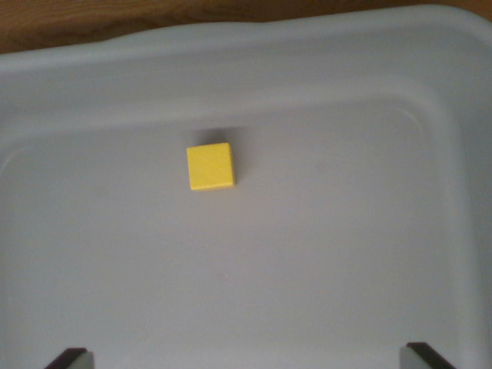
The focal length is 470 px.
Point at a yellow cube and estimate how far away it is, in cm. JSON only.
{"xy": [211, 168], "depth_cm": 46.9}
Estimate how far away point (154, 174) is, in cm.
51.6
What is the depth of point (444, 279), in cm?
50.3
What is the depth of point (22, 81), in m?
0.431
